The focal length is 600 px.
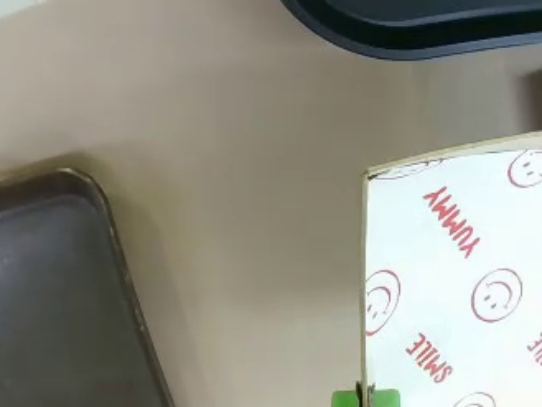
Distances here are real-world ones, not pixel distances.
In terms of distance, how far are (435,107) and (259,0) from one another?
124 mm

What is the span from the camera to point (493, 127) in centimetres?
34.9

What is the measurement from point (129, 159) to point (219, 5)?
0.108 m

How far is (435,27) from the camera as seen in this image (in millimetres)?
329

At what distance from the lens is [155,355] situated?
38.7cm

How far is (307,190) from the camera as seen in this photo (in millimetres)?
365

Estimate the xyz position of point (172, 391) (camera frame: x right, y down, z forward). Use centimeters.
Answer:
(-7.2, 13.0, 40.3)

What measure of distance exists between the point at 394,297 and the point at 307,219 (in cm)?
22.8

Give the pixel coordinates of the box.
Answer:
[541, 317]

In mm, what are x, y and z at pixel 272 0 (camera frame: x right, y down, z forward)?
(-1, -120, 342)

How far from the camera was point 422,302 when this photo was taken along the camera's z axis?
0.471 feet

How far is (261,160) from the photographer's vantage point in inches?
14.28

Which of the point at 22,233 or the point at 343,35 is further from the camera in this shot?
the point at 22,233

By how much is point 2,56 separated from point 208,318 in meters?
0.221

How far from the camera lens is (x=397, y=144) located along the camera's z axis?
1.165ft

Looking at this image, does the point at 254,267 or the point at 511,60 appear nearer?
the point at 511,60

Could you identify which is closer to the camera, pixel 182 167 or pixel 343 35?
pixel 343 35

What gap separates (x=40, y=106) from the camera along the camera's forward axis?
0.364m
